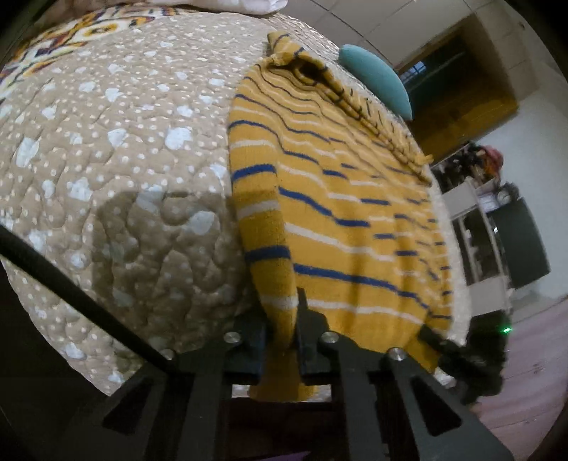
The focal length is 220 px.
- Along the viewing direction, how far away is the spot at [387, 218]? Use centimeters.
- Approximately 18.6 cm.
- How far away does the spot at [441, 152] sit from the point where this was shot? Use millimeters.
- Approximately 2076 mm.
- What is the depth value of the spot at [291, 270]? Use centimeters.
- Approximately 9.9 cm.
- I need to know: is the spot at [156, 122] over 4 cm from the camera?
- Yep.
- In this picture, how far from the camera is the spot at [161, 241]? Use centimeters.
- Approximately 9.0 cm.
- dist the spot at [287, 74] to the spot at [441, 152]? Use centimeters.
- Approximately 288.4 cm.
